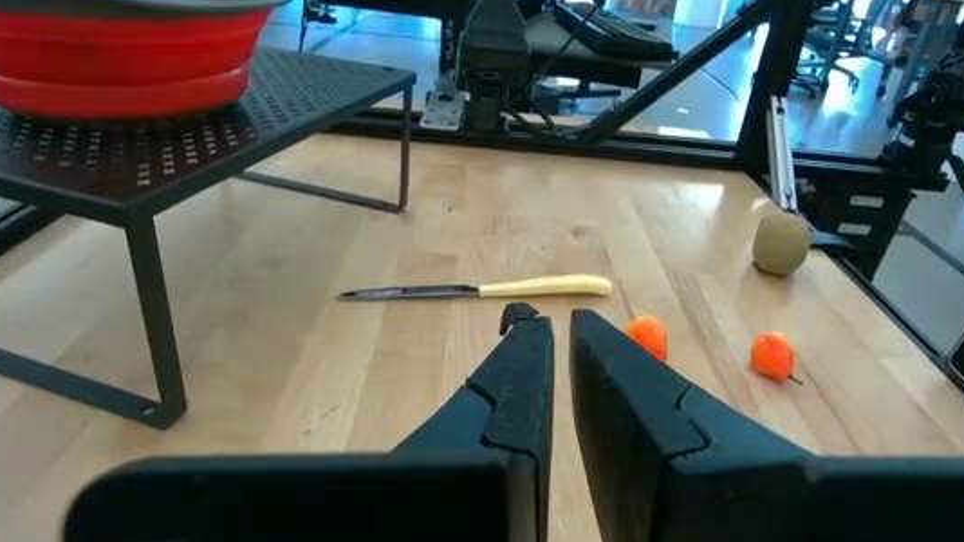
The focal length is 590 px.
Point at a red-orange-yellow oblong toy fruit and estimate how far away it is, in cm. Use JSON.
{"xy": [773, 351], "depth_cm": 40.6}
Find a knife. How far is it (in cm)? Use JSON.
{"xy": [573, 284], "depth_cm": 47.7}
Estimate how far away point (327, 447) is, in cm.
32.0
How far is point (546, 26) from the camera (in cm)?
128.2
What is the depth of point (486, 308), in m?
0.455
